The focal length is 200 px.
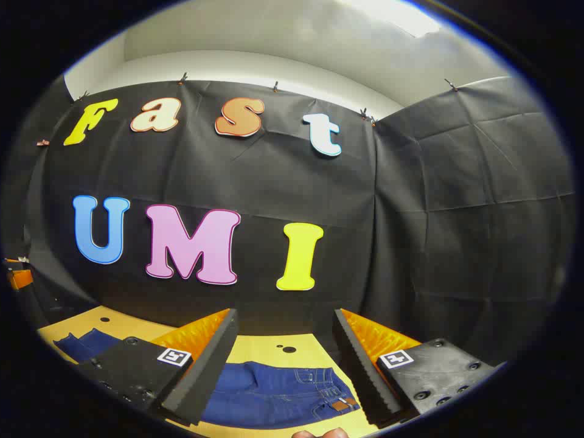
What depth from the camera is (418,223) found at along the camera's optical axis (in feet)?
2.240

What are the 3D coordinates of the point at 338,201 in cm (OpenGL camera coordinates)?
(20.0, 8.8, -81.6)

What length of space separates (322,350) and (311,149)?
0.947 m

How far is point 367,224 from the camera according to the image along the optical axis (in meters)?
0.864

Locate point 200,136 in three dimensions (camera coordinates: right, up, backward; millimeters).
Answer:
(-358, 374, -647)

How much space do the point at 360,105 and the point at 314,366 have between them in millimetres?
1669

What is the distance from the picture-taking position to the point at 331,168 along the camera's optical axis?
32.58 inches

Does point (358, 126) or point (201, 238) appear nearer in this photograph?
point (201, 238)

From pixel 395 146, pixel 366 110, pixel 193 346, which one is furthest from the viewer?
pixel 366 110

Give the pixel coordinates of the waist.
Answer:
(329,389)

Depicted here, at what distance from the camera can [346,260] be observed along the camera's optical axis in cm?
80.3

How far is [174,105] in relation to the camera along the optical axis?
0.602 meters

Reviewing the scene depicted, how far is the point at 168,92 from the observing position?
582mm

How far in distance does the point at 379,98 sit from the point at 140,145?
1.691 metres

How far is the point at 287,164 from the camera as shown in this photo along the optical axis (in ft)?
2.475

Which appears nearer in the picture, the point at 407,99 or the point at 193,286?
the point at 193,286

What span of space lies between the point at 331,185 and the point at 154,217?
0.721 m

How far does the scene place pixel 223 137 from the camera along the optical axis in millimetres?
686
